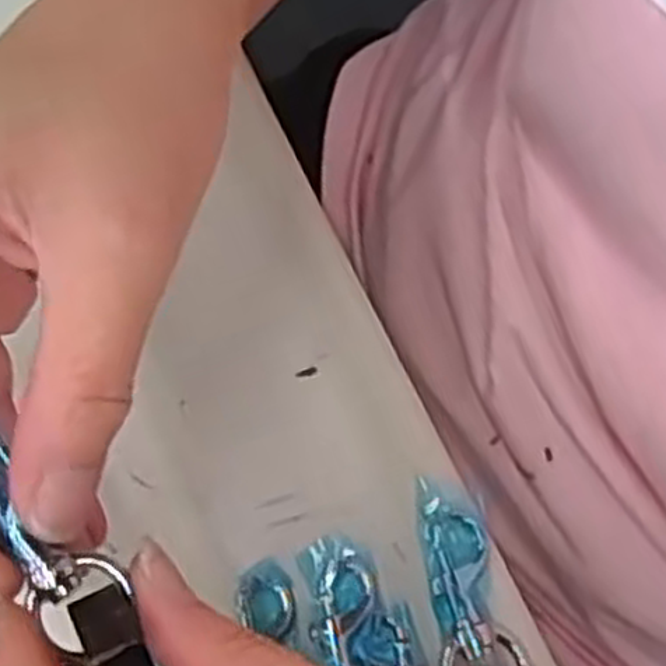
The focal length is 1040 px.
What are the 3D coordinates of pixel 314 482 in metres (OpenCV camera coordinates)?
(-0.006, 0.040, 0.279)

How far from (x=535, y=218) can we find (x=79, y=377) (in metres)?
0.187

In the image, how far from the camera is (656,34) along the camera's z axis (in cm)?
25.0

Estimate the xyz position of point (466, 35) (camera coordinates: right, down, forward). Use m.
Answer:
(0.048, -0.112, 0.417)

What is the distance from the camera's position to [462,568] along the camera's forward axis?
0.269 meters

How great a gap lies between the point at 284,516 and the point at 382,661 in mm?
44

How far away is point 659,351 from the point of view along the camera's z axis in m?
0.298

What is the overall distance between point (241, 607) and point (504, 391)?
5.06 inches

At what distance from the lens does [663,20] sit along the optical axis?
0.811 ft

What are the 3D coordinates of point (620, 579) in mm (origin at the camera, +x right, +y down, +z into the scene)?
(93, 83, 360)

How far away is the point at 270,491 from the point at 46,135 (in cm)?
12.4

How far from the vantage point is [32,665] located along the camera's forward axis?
179mm

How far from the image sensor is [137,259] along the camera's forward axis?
192 millimetres

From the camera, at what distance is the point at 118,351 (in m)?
0.193

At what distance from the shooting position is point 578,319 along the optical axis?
0.323m

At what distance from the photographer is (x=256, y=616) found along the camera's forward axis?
0.264 m
